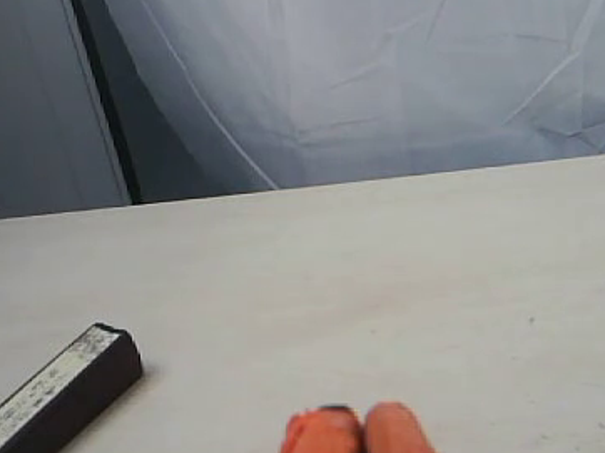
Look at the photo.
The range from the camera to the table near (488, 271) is 52 centimeters.
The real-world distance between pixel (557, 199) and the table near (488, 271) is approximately 11 centimeters.
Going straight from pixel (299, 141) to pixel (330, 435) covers 63 centimeters.
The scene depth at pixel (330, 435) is 10 centimeters.
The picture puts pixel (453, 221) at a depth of 59 centimeters.
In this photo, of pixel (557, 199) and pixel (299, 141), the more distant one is pixel (299, 141).
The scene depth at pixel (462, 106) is 69 centimeters.
